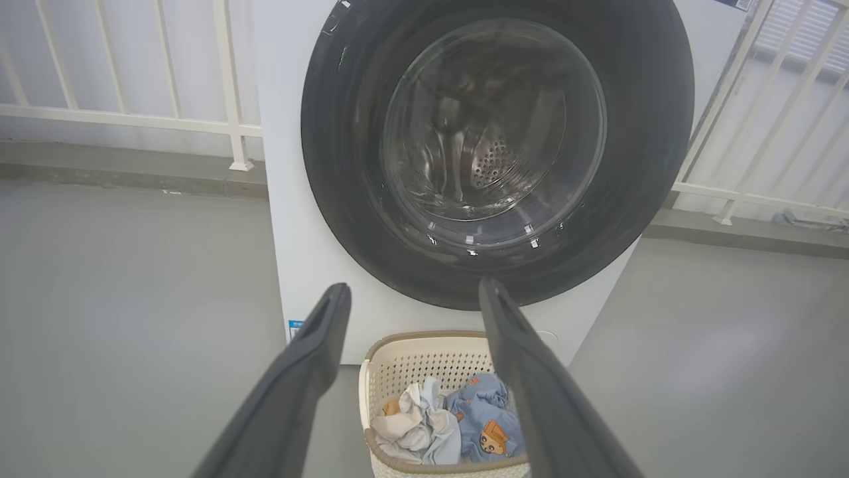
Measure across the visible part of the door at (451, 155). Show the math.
True size ≈ 46.7 cm
Edges: (303, 155), (684, 155)
Size in pixels = 684 - 303 = 381 px
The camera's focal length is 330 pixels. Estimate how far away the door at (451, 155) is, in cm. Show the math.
Distance from the camera = focal length * true size / size in pixels = 330 * 46.7 / 381 = 40.4 cm
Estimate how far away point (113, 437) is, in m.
0.47
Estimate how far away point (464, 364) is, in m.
0.61
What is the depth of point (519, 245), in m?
0.50
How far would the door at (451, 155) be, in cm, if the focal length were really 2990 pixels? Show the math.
Distance from the camera = focal length * true size / size in pixels = 2990 * 46.7 / 381 = 366.5 cm
